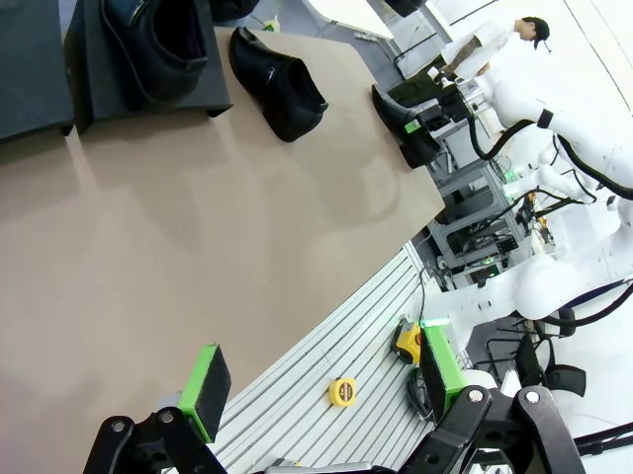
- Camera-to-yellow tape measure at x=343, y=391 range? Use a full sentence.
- The distance from the camera to the yellow tape measure at x=343, y=391 is 2.3 feet.
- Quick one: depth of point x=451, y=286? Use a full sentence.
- In camera coordinates, point x=451, y=286 has a depth of 9.3 feet.
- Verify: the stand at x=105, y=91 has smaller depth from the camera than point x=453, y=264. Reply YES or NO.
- YES
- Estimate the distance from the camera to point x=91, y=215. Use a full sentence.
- The distance between the lens and point x=91, y=215 is 1.2 feet.
